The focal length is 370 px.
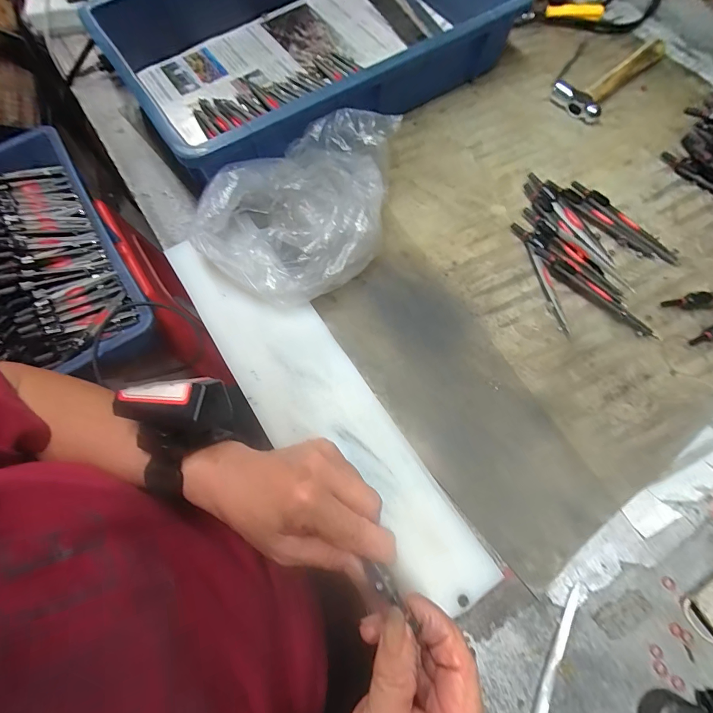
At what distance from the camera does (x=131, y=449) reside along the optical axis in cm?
24.7

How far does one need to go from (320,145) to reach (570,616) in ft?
1.512

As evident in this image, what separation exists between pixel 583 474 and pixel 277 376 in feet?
0.876

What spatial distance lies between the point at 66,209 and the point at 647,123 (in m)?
0.801

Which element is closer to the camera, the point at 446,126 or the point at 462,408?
the point at 462,408

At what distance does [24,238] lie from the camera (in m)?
0.508

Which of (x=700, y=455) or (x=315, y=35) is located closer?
(x=700, y=455)

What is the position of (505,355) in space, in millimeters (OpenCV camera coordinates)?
(137, -1, 337)

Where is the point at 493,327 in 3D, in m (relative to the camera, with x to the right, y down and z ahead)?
(0.131, -0.028, 0.348)

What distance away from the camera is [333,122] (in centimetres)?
37.1

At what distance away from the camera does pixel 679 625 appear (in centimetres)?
26.3

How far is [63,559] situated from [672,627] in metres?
0.391

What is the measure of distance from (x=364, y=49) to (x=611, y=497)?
570mm

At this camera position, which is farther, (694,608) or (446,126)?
(446,126)

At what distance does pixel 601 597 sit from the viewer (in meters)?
0.270

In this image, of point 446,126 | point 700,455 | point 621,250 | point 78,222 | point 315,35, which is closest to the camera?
point 700,455

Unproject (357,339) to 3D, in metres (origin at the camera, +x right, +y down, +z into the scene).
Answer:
(0.001, -0.016, 0.343)

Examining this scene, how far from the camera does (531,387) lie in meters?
0.326

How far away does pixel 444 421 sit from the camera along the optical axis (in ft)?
1.035

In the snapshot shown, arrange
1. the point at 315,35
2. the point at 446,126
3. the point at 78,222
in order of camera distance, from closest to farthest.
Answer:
the point at 446,126 → the point at 315,35 → the point at 78,222

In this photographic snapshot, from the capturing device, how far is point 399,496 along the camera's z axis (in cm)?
29.2

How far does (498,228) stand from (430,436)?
0.232 metres

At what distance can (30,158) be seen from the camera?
0.597 m
